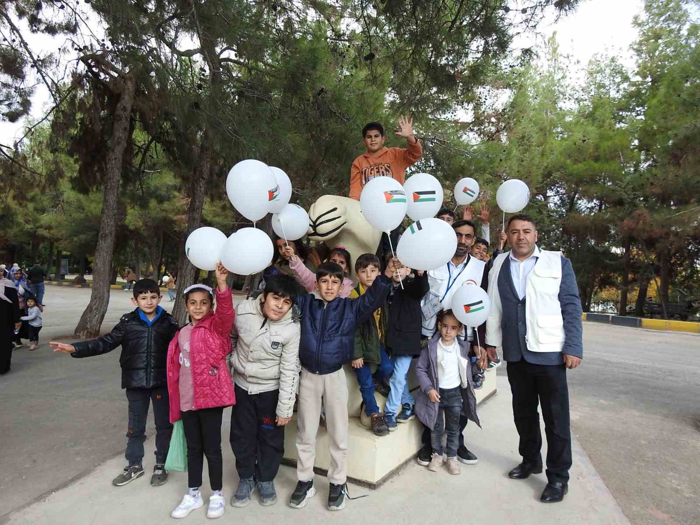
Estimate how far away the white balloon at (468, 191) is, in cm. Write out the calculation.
Edges: (466, 177), (466, 205)
True size ≈ 27.4 cm
Apparent size = 205 − 177 = 28 px
Focal length ≈ 450 px
Distance = focal length × true size ÷ apparent size = 450 × 27.4 ÷ 28 = 440.4 cm
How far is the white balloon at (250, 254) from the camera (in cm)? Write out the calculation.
Edges: (221, 251), (273, 251)
True size ≈ 29.2 cm
Apparent size = 273 − 221 = 52 px
Distance = focal length × true size ÷ apparent size = 450 × 29.2 ÷ 52 = 252.7 cm
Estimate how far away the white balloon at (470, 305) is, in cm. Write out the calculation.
Edges: (470, 283), (470, 327)
True size ≈ 28.8 cm
Apparent size = 327 − 283 = 44 px
Distance = focal length × true size ÷ apparent size = 450 × 28.8 ÷ 44 = 294.5 cm
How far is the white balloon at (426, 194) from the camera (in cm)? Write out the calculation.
Edges: (419, 173), (419, 220)
True size ≈ 32.9 cm
Apparent size = 220 − 173 = 47 px
Distance = focal length × true size ÷ apparent size = 450 × 32.9 ÷ 47 = 315.0 cm
